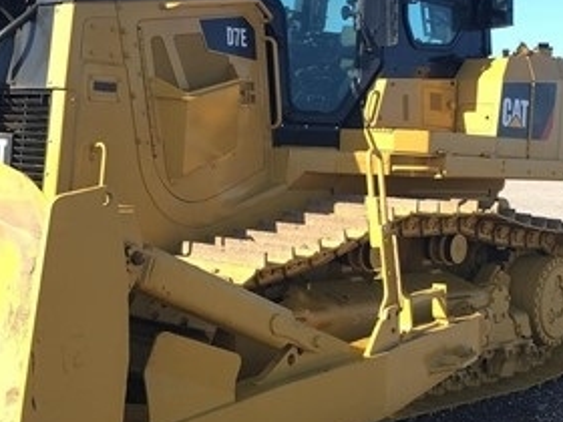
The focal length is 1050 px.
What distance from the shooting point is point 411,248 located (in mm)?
6899

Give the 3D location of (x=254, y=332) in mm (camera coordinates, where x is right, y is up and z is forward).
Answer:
(-134, -591, 5125)

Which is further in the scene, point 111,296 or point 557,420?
point 557,420

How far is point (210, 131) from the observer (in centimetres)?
603

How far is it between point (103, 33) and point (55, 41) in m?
0.26

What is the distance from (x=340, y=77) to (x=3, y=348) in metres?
3.16

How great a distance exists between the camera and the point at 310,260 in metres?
5.74

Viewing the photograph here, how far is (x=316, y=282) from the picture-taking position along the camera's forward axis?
6.28 m

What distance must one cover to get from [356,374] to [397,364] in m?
0.37

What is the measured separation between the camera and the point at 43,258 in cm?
400

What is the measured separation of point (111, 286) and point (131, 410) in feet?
2.57

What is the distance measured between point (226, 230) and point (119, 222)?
1.90 meters

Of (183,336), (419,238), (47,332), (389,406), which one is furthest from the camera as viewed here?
(419,238)

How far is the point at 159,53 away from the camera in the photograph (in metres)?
5.78

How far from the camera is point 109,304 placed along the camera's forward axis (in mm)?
4225

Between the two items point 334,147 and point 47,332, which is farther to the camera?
point 334,147

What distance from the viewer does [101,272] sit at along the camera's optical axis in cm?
420

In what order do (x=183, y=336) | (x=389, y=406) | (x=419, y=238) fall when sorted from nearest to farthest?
(x=183, y=336)
(x=389, y=406)
(x=419, y=238)

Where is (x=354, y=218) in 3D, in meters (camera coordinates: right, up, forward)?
(0.42, -0.04, 6.16)

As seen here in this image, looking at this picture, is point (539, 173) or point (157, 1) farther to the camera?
point (539, 173)

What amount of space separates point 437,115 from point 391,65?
58 cm

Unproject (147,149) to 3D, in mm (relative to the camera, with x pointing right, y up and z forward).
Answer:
(-735, 337, 5722)

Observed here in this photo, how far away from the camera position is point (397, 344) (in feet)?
19.4
